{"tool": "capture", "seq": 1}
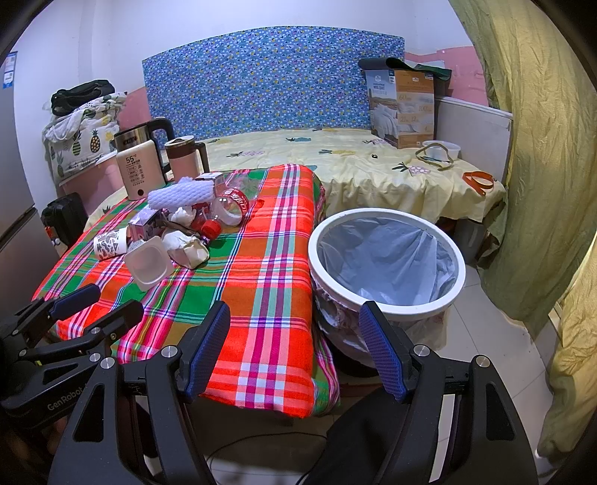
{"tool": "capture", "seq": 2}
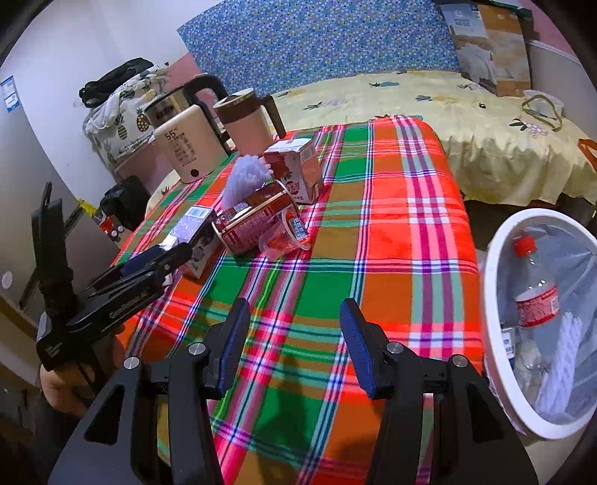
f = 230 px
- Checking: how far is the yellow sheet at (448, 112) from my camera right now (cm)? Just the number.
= 49.4
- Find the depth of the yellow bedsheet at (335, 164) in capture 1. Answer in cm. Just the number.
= 86.3
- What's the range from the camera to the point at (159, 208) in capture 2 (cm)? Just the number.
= 45.4
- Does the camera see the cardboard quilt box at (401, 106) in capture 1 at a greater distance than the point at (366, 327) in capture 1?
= yes
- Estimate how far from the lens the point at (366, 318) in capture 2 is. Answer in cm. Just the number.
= 16.2
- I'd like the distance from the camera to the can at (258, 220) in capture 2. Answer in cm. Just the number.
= 22.7
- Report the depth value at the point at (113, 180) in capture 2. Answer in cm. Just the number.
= 110.6
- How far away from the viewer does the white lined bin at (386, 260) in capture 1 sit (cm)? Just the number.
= 41.7
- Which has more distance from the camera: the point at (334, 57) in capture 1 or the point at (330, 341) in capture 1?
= point at (334, 57) in capture 1
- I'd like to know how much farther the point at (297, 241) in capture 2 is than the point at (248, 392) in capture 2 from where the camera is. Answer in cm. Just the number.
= 6.5
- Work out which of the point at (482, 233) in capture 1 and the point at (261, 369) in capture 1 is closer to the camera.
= point at (261, 369) in capture 1
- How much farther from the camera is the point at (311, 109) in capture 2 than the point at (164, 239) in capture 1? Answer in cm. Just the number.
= 50.7
